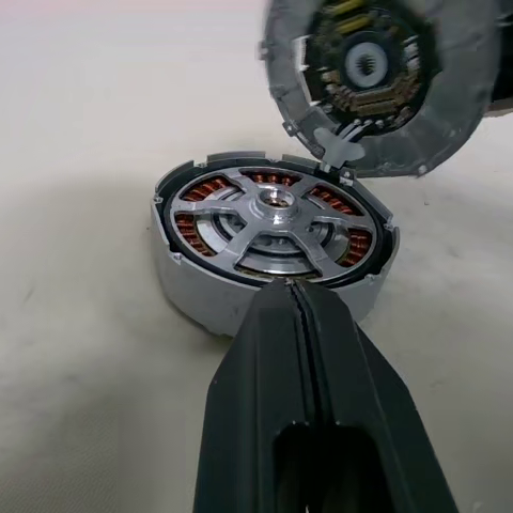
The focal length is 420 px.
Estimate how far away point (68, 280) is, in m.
0.154
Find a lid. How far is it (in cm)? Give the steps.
Location: (381, 84)
Edge pixels: (269, 88), (493, 88)
Span in the image = 493 − 269 = 224 px
Real span ≈ 7.7 cm
Depth = focal length × real span / span in the image = 420 × 7.7 / 224 = 14.4 cm
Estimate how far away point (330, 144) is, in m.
0.158
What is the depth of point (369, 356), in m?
0.068
